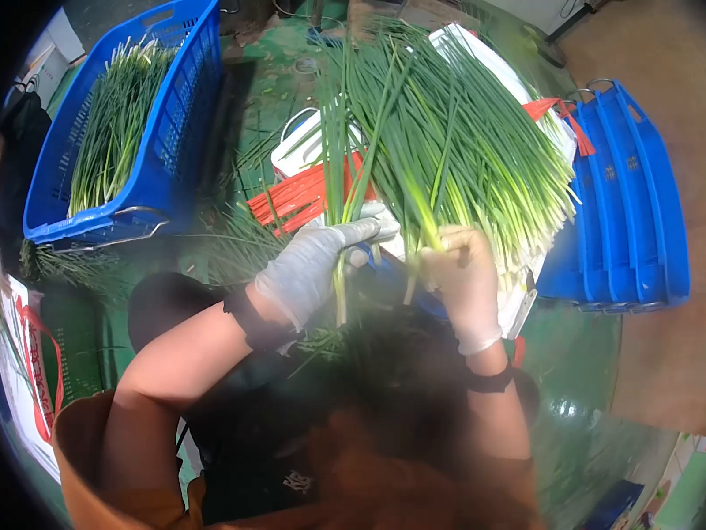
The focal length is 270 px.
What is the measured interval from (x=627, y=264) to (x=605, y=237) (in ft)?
0.304

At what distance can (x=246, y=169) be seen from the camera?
709 millimetres

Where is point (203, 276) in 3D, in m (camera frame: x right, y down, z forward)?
(-0.408, 0.029, 0.656)

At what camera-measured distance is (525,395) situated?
272 millimetres

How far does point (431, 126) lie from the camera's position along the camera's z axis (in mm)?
353

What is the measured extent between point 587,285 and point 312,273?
65.9cm

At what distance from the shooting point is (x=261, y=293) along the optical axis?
227 mm

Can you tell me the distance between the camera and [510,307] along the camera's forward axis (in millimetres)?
373

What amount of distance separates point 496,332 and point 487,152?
0.284 meters

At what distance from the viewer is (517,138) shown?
1.395ft

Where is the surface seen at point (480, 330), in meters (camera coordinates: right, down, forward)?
(0.120, 0.063, 0.233)

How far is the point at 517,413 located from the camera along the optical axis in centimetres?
22.5

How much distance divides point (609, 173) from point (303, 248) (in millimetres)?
726

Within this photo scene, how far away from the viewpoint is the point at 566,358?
784 mm

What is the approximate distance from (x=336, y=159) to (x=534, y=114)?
1.758ft

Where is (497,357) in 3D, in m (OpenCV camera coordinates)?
(0.144, 0.095, 0.234)

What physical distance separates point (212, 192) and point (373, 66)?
0.515 meters

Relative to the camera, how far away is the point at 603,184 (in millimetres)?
437
